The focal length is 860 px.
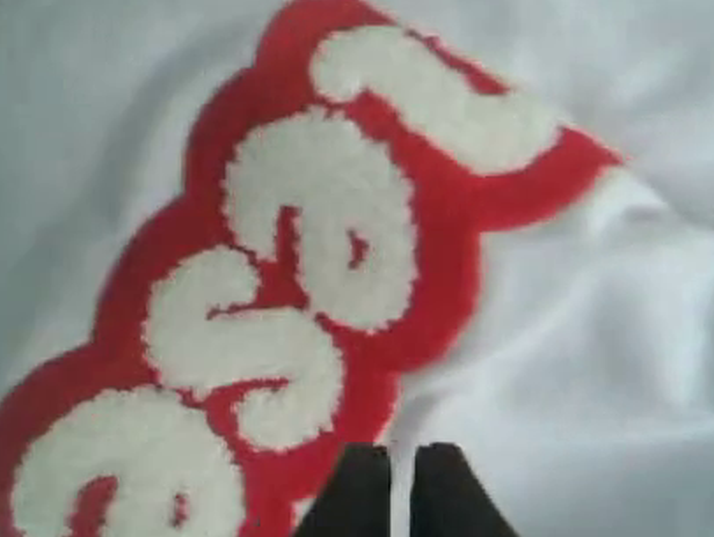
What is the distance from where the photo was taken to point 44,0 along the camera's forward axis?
0.23 meters

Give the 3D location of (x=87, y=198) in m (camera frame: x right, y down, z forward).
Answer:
(-0.067, -0.018, 0.221)

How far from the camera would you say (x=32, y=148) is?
0.739 ft

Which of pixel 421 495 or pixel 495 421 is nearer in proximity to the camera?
pixel 421 495

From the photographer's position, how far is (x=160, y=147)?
21.8cm

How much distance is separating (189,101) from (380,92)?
0.160 feet

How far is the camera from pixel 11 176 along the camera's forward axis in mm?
225

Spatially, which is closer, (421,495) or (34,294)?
(421,495)

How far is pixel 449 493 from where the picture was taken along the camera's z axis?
0.325 feet

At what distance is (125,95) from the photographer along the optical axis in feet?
0.73

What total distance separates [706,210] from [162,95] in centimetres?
13.2

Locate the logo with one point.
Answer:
(280, 284)

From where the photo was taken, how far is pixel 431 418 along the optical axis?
0.19 m

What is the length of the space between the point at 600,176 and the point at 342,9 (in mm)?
76

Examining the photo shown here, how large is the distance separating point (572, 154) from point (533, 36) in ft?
0.10

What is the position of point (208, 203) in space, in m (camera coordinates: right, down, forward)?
(-0.036, -0.016, 0.213)

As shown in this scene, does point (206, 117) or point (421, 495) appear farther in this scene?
point (206, 117)

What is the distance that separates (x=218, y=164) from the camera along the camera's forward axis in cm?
21.4
